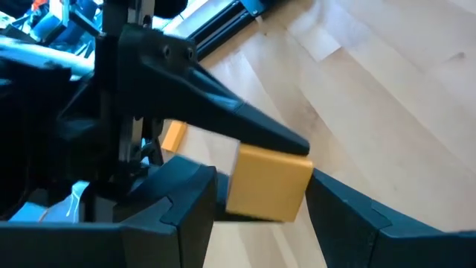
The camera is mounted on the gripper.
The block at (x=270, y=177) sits 5 millimeters from the gripper's fingertips.
